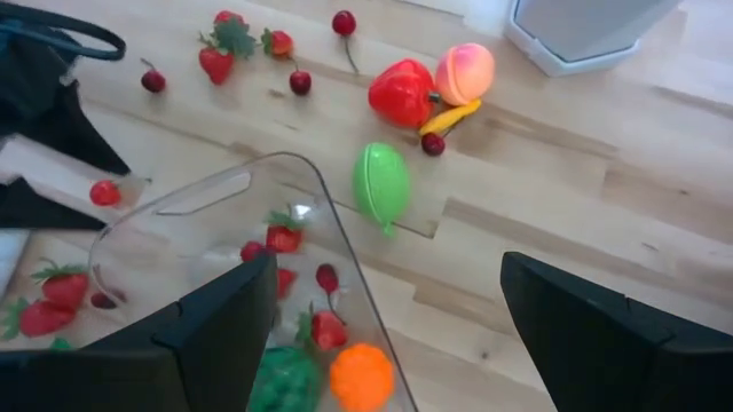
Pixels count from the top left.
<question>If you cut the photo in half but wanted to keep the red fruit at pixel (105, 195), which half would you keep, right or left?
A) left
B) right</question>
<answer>A</answer>
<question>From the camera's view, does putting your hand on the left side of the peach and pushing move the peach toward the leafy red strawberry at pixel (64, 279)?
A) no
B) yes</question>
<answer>A</answer>
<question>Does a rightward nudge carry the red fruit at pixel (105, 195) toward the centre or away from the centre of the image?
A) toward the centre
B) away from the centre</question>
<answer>A</answer>
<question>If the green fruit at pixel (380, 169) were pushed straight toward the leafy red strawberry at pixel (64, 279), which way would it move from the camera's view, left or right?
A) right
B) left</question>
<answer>B</answer>
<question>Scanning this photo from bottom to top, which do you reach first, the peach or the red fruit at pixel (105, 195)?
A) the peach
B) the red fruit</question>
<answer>B</answer>
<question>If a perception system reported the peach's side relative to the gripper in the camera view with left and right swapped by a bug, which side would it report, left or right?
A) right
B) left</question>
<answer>B</answer>
